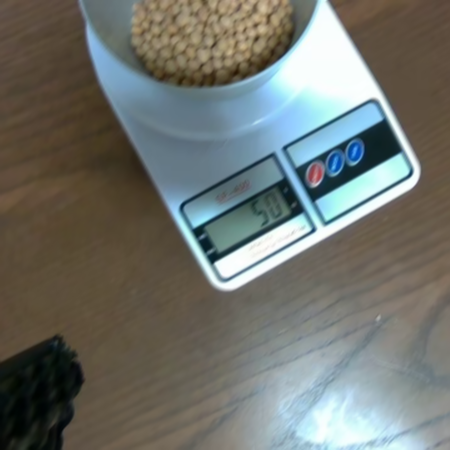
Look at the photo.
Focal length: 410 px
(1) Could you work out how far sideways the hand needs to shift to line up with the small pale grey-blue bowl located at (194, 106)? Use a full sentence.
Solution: Lining my fingers up with the small pale grey-blue bowl located at (194, 106) takes a sideways move of 0.043 m left.
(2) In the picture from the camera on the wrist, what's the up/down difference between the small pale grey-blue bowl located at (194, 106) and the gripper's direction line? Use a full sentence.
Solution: According to the wrist camera, the small pale grey-blue bowl located at (194, 106) sits relative to the claw's center line at 0.033 m up.
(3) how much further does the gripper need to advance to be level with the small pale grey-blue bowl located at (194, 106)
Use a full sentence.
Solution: Along the gripper's pointing direction, the small pale grey-blue bowl located at (194, 106) lies ahead of the fingertips by 0.155 m.
